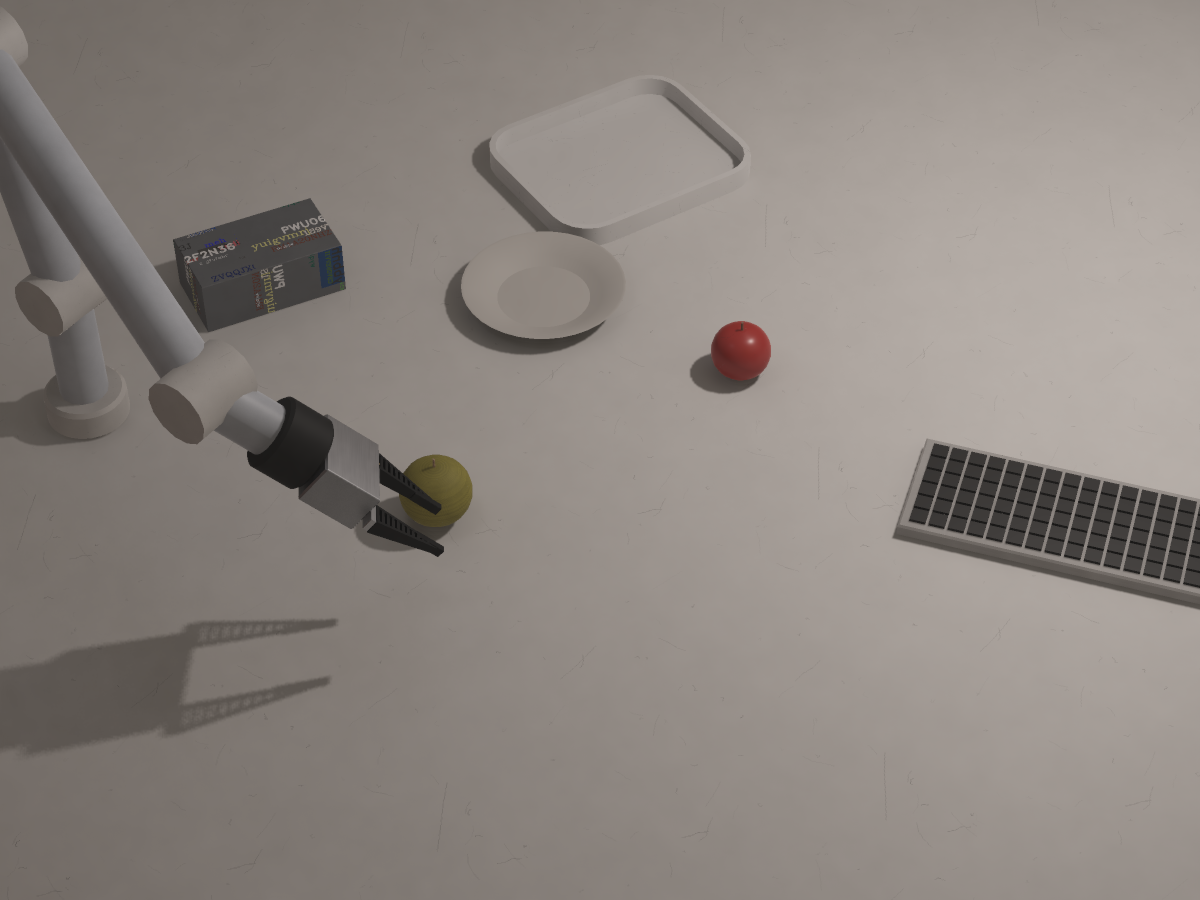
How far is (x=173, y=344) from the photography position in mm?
2079

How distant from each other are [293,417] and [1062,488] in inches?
30.59

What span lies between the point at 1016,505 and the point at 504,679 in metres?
0.538

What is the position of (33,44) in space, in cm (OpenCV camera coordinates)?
(-69.2, -49.5, 294.2)

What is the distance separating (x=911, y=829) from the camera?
210.2cm

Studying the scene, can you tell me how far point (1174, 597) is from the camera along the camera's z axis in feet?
7.516

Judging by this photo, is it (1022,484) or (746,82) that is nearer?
(1022,484)

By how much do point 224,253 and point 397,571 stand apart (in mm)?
454

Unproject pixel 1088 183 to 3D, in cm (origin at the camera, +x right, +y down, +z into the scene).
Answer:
(55.7, -30.4, 274.7)

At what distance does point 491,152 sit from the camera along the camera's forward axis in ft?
9.013

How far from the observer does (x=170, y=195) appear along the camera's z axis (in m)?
2.732

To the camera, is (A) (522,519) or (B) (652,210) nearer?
(A) (522,519)

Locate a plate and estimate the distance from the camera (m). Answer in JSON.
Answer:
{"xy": [543, 285], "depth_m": 2.614}

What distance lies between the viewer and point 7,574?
2.317 meters

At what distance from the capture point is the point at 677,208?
2701 millimetres

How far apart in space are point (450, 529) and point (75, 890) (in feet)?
1.710

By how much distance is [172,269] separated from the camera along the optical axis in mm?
2640

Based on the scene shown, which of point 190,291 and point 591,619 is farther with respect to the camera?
point 190,291
